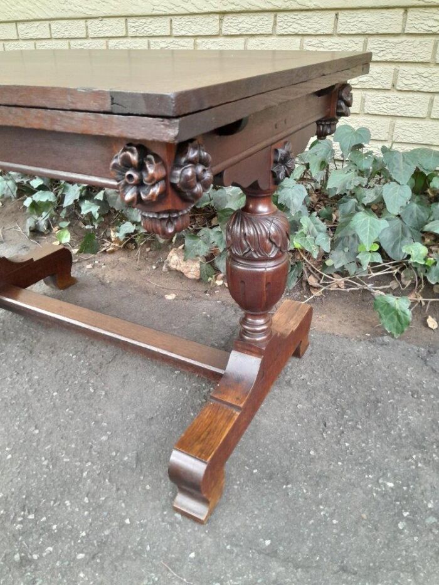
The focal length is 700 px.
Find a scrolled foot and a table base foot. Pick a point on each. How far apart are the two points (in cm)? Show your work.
Scrolled foot: pixel (195, 486), depth ≈ 137.6 cm
Table base foot: pixel (232, 411), depth ≈ 149.7 cm
Offset in the image plane ≈ 14.7 cm
Depth offset = 149.7 − 137.6 = 12.1 cm
Distance = √(offset in the image plane² + depth offset²) = √(14.7² + 12.1²) = 19.0 cm
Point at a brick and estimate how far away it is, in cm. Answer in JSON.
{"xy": [370, 22], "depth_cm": 229.3}
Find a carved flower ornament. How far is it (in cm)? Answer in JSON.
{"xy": [138, 174], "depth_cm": 106.9}
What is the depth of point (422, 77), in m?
2.31
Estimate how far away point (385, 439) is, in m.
1.60
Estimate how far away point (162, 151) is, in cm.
106.0
